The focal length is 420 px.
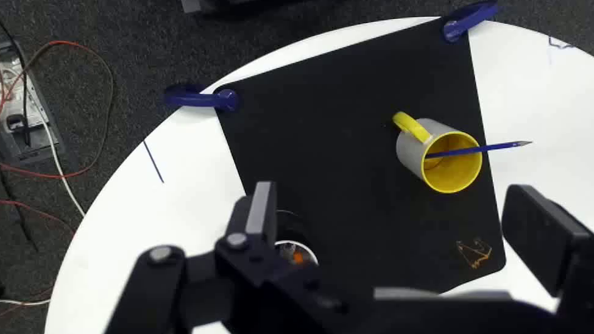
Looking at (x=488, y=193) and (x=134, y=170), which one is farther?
(x=488, y=193)

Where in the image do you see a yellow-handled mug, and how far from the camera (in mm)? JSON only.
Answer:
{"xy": [413, 152], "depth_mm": 555}

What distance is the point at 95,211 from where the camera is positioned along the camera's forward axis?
1.947 ft

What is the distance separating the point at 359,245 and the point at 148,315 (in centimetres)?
59.0

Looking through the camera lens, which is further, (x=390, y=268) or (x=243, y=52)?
(x=243, y=52)

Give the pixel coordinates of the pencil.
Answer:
(495, 146)

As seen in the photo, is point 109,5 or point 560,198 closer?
point 560,198

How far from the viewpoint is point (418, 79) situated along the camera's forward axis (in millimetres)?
590

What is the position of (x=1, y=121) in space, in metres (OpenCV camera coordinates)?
(-0.869, -0.135, 1.244)

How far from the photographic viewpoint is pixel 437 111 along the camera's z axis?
23.95 inches

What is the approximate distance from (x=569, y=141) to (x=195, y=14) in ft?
3.291

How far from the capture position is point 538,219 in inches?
5.47

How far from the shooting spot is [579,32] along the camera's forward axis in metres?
1.370

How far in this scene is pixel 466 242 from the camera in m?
0.680

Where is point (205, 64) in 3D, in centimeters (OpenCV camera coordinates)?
(-27.5, -31.1, 125.3)

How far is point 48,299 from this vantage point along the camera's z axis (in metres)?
1.410

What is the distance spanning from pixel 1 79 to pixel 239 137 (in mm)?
1016

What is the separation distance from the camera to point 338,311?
86 mm

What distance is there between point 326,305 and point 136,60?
1283mm

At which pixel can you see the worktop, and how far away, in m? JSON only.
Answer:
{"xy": [580, 99], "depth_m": 0.631}
